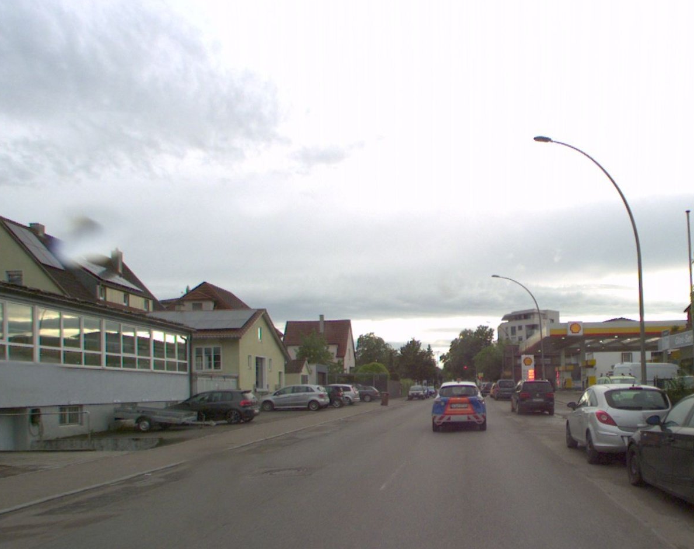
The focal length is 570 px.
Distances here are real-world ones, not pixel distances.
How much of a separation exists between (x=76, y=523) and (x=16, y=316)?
17.8m

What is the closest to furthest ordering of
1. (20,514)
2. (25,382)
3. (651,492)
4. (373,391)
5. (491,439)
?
1. (651,492)
2. (20,514)
3. (491,439)
4. (25,382)
5. (373,391)

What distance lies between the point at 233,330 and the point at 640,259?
962 inches

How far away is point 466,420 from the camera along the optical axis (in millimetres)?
15990

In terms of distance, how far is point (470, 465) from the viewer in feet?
31.0

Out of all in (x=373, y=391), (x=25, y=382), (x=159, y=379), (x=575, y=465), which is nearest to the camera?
(x=575, y=465)

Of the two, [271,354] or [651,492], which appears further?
[271,354]

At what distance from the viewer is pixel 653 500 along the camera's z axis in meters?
6.06

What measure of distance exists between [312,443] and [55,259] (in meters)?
32.8

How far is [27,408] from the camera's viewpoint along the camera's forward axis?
19584mm

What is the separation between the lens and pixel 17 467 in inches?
484

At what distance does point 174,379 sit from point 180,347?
7.28 ft

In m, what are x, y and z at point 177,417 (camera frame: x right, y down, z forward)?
(-6.21, 5.48, 22.67)

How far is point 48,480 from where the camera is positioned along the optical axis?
1089 cm

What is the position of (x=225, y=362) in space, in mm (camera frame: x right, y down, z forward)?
(-6817, 5334, 35323)

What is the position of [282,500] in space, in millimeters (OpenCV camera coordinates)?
(-833, 2987, 7521)

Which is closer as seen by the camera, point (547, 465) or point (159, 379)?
point (547, 465)

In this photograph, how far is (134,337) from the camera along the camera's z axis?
25.8 metres

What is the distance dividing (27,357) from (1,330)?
4.94 ft

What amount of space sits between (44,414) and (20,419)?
31.8 inches

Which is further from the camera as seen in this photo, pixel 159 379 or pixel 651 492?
pixel 159 379

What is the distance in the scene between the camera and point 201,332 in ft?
117

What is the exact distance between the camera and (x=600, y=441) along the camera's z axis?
8.93 m
